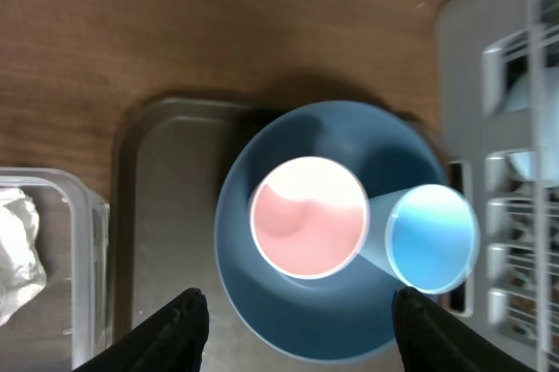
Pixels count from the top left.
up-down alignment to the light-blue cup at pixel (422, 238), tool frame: down 8.5 cm
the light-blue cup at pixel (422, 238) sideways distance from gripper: right 10.2 cm
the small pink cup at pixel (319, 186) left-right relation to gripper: right
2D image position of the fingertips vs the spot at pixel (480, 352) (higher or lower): higher
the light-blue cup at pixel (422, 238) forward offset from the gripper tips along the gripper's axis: 15.5 cm
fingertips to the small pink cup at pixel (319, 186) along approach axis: 13.3 cm
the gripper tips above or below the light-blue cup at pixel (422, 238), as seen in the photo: below
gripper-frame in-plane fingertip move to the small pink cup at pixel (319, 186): right 1.5 cm; down 2.7 cm
